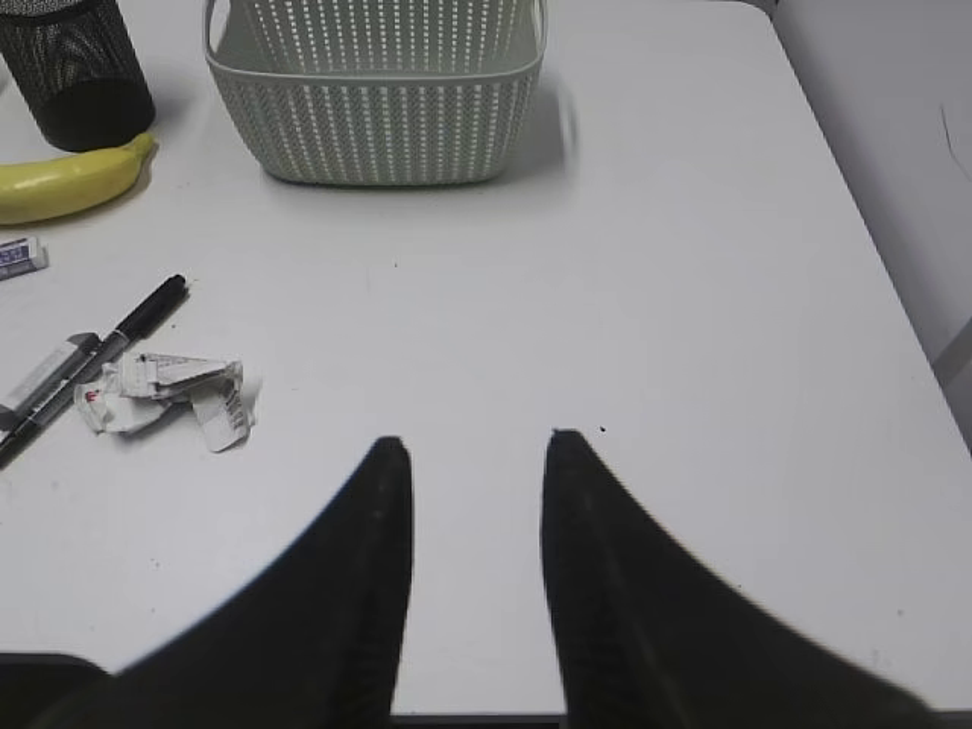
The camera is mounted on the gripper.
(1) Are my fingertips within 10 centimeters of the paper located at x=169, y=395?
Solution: No.
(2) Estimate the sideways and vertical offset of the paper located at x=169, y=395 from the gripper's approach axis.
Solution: Left by 14.9 centimeters, then down by 10.4 centimeters.
